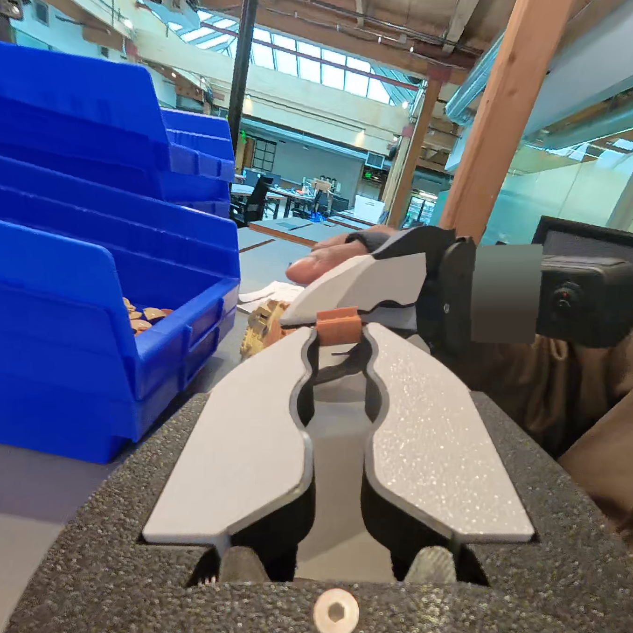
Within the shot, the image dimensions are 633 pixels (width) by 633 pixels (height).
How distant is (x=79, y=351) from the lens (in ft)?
0.61

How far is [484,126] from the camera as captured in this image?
1.57 metres

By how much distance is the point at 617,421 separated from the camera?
310 mm

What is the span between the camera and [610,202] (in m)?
2.96

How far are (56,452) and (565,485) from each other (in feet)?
0.82

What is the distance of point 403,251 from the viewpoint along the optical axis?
0.655 ft

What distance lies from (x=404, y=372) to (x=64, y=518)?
7.43 inches

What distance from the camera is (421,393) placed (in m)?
0.09

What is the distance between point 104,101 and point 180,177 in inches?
3.19

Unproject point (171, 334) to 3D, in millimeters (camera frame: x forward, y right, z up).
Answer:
(228, -85, -13)

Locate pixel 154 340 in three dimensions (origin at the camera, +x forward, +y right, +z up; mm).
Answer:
(214, -89, -16)

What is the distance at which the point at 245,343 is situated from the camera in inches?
14.57

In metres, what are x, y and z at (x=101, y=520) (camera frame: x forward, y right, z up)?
(0.064, -0.037, -0.036)

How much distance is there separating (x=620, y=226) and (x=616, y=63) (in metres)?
1.61

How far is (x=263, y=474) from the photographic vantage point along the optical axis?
0.07 m

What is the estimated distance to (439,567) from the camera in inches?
2.06
